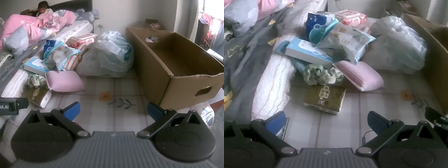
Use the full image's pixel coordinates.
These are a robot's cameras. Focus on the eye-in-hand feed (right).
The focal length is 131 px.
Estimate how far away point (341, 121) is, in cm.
24.7
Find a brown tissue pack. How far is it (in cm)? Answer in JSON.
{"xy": [325, 98], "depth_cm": 24.9}
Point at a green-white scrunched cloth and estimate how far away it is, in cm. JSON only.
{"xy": [323, 74], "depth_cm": 24.0}
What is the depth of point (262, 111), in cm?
19.6
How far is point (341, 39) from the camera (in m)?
0.30
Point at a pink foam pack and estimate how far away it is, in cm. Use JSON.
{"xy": [360, 74], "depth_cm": 24.8}
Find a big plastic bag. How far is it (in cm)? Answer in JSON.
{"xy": [395, 46], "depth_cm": 30.2}
